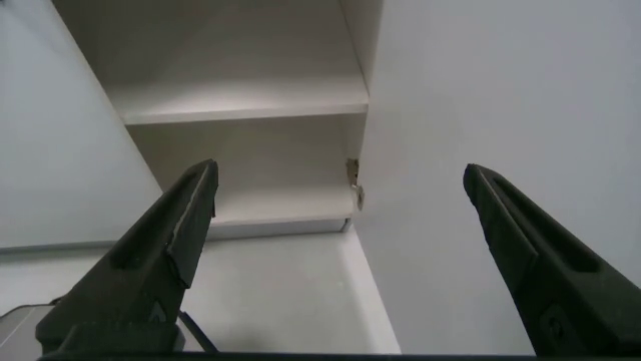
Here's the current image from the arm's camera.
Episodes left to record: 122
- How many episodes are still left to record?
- 122 episodes
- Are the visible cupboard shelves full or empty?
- The visible shelves are empty.
- distance from camera to pixel (x=335, y=152)? Answer in a sentence.
- As far as I can tell, pixel (x=335, y=152) is 800 mm from the camera.
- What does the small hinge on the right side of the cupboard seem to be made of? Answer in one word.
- Metal
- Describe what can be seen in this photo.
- A white cupboard stands open, with its empty shelves showing and a door on each side. Two black gripper fingers reach in from the lower left and right. Part of a greyish object with a dark cord-like edge shows at the bottom left.
- Work out whether the open cupboard near (x=240, y=110) or pixel (x=318, y=148) is the more distant one. Answer in a sentence.
- Between the open cupboard near (x=240, y=110) and pixel (x=318, y=148), the one lying at greater depth is pixel (x=318, y=148).
